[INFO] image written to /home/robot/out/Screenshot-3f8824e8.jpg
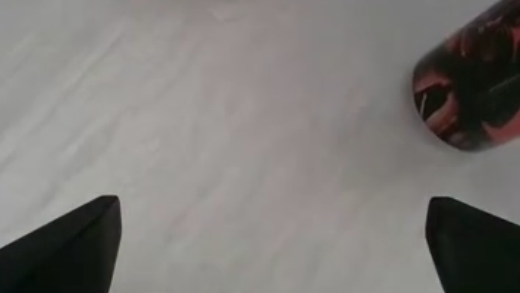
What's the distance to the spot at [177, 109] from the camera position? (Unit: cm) ~23.5 centimetres
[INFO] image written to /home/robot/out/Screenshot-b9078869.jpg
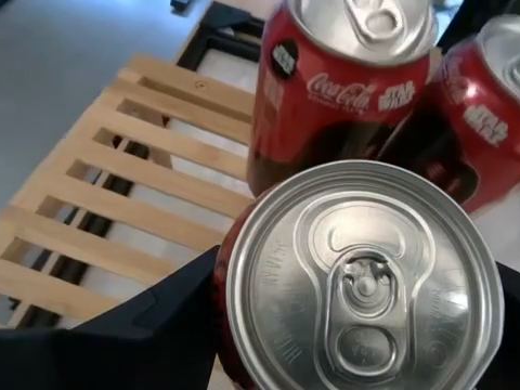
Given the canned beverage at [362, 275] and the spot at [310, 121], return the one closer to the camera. The canned beverage at [362, 275]
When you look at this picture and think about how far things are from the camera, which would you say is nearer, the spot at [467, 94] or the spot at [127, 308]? The spot at [127, 308]
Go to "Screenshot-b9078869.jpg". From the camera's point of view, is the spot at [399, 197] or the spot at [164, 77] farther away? The spot at [164, 77]
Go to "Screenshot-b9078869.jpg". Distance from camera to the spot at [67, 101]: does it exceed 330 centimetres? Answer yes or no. No
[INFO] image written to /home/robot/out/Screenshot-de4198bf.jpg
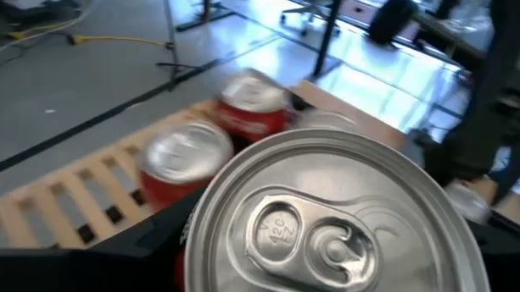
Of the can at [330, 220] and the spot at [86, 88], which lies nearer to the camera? The can at [330, 220]
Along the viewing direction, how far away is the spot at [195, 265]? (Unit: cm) ~5.9 centimetres
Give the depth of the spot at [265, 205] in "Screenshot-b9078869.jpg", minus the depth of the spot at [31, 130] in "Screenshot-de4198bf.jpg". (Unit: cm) -155.6 centimetres
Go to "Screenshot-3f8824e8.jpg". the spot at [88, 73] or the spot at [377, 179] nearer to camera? The spot at [88, 73]
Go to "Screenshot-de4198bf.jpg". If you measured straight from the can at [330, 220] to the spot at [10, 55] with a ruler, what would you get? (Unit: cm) ~290.5 centimetres
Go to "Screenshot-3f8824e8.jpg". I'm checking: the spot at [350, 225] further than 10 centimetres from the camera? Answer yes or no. Yes
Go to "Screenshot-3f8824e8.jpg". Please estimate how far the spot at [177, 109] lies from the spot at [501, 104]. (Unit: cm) ~15.5 centimetres
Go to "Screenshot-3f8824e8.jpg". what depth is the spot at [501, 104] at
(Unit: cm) ~23.0 centimetres
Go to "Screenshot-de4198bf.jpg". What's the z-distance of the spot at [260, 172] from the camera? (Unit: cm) ~6.8 centimetres
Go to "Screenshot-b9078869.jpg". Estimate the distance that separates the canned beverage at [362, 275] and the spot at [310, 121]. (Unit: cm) ~7.2 centimetres
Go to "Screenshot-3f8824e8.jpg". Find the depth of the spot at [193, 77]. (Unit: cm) ~24.3 centimetres
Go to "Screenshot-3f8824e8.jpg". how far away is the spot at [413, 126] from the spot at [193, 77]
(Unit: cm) ~13.0 centimetres
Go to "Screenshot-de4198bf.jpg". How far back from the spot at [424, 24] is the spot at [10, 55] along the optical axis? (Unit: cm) ~130.8 centimetres
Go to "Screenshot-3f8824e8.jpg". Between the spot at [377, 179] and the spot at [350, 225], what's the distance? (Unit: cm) ~3.1 centimetres
